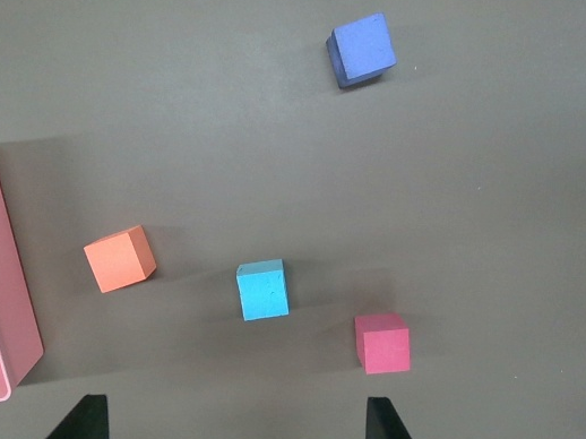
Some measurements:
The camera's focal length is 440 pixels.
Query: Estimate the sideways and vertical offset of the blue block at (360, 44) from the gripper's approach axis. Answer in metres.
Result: right by 0.115; up by 0.254
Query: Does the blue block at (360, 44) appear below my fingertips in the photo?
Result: no
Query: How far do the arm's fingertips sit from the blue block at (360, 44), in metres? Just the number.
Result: 0.448
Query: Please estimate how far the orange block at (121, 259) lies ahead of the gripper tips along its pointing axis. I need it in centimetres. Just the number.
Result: 37.6
